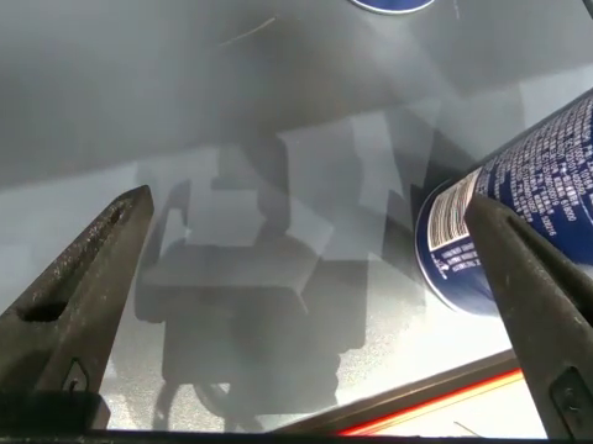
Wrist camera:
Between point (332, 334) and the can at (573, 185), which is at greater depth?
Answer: Point (332, 334).
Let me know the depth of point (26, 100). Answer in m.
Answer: 0.168 metres.
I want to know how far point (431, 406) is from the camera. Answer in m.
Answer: 0.165 metres.
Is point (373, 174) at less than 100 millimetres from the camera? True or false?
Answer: False.
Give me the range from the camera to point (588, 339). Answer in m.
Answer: 0.079 metres.
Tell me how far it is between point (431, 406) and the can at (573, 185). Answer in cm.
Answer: 10.4 centimetres.
